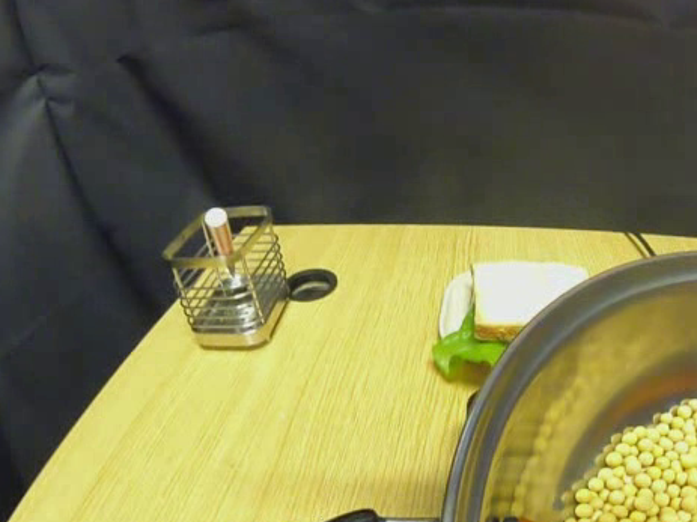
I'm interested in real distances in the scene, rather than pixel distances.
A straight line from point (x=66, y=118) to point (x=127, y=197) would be 162 mm long.
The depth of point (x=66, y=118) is 549 mm.
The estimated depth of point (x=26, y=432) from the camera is 496 mm.
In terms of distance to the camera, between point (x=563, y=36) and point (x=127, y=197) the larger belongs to point (x=127, y=197).
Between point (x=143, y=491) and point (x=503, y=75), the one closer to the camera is point (x=143, y=491).
